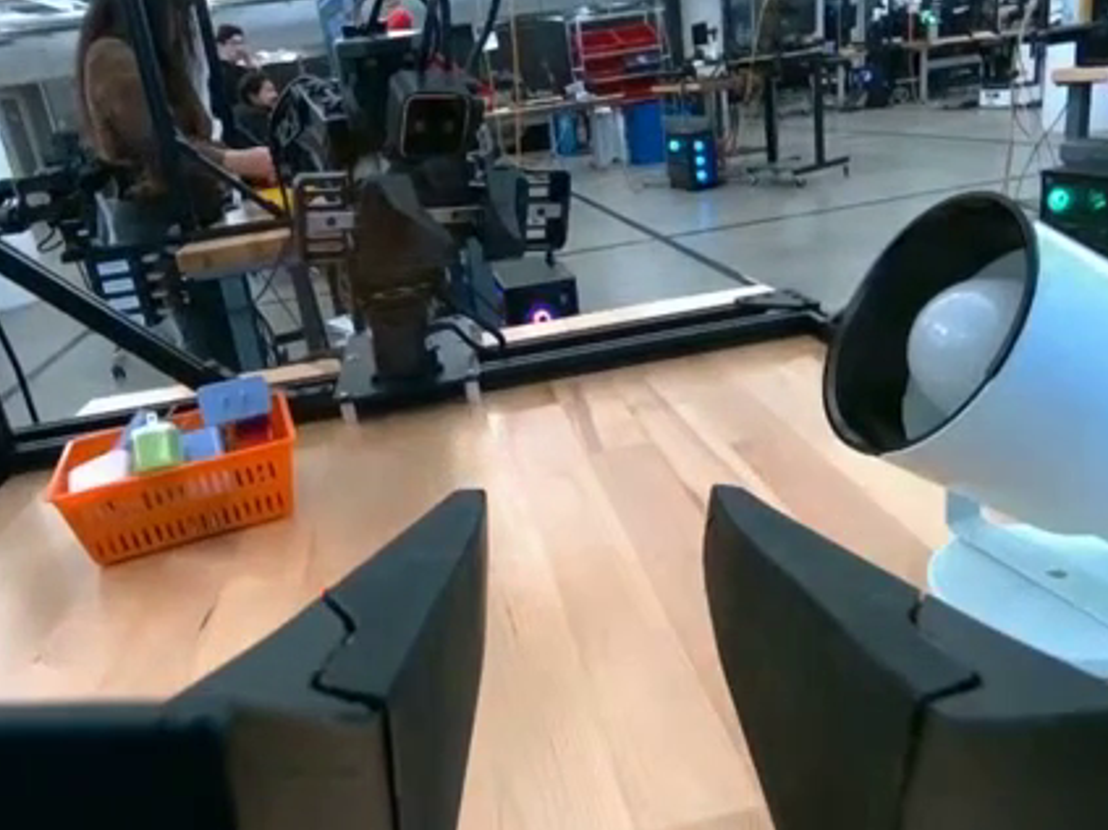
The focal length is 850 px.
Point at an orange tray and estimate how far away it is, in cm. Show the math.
Pixel: (147, 514)
Endpoints: (59, 509), (293, 451)
Size in the image = √((293 - 59)² + (509 - 451)²) = 241 px
Physical size ≈ 13.9 cm
Depth = focal length × physical size / size in the image = 850 × 13.9 / 241 = 49.0 cm
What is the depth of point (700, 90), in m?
5.653
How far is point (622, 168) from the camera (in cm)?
634.2
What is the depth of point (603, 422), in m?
0.650
